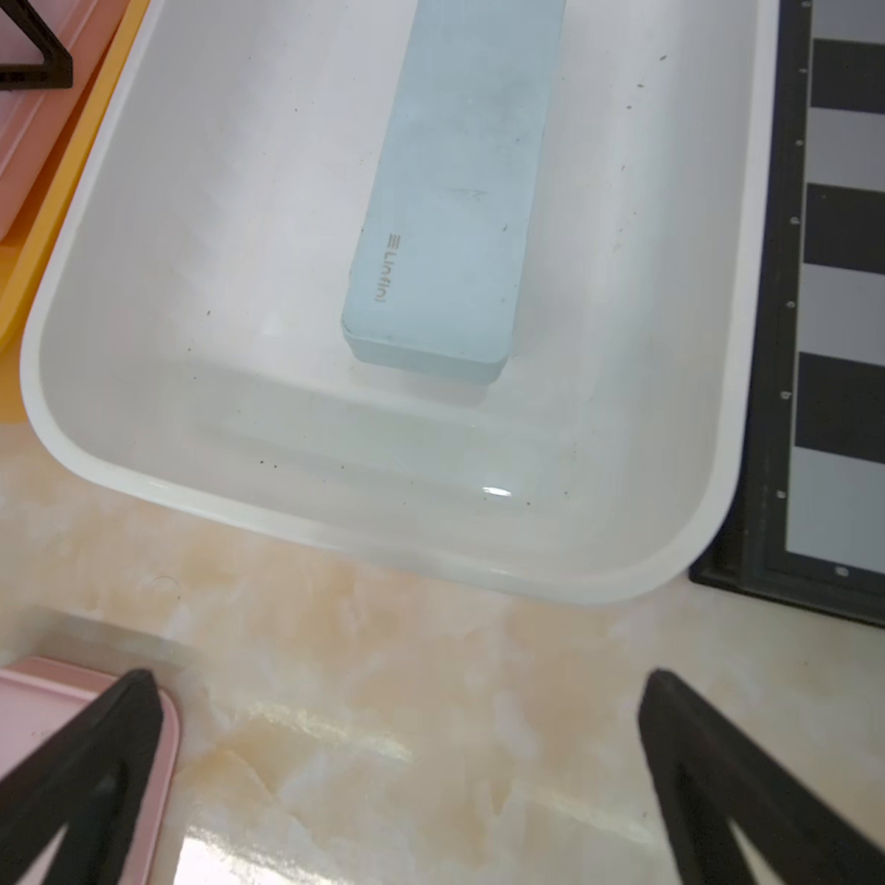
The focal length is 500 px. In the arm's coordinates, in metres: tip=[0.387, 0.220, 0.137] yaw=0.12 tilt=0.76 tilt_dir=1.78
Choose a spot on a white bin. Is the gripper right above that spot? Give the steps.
White bin: at (552, 484)
Spot straight below the gripper: (429, 639)
Error right in the image ≈ 0.056 m
Error up in the image ≈ 0.063 m
Image right, in the arm's axes = (cos(yaw), sin(yaw)) = (cos(0.12), sin(0.12)) = (0.993, 0.120)
Image up, in the arm's axes = (-sin(yaw), cos(yaw)) = (-0.120, 0.993)
Move = error right * image right + error up * image up = 0.056 * (0.993, 0.120) + 0.063 * (-0.120, 0.993) = (0.048, 0.069) m
New position = tip + move = (0.387, 0.220) + (0.048, 0.069) = (0.435, 0.289) m
Distance to move = sqrt(0.048^2 + 0.069^2) = 0.084 m
Lined up (within 0.02 m)? 0.084 >= 0.02, so no
